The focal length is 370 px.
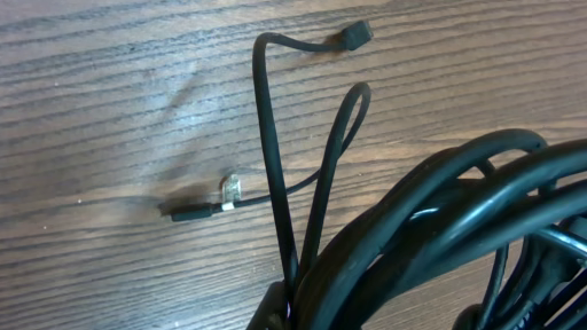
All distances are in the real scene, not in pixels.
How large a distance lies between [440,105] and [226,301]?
210 mm

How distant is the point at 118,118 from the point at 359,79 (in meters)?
0.151

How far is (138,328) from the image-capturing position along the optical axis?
0.208 m

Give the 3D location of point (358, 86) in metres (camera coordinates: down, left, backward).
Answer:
(-0.053, -0.044, -0.249)

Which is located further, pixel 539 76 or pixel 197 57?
pixel 539 76

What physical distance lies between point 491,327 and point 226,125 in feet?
0.541

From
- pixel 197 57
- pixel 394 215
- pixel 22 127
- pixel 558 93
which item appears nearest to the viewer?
pixel 394 215

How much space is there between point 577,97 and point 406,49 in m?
0.218

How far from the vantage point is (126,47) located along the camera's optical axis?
0.649 ft

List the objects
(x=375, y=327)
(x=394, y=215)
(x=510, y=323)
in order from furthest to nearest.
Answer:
(x=375, y=327)
(x=510, y=323)
(x=394, y=215)

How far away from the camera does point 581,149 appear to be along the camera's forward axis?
0.252ft

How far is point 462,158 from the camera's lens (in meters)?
0.085

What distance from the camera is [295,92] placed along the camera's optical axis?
0.775ft

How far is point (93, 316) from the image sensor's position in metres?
0.199

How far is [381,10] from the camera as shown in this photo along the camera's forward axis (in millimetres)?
258

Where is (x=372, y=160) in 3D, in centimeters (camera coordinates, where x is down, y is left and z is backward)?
(-0.3, -5.6, -26.2)

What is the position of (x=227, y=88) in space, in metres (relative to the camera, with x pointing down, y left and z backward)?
(-0.044, 0.038, -0.220)

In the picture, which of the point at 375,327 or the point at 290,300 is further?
the point at 375,327

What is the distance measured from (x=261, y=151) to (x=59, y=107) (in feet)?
0.349

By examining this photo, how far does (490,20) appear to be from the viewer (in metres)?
0.301

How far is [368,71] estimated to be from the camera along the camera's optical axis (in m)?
0.257
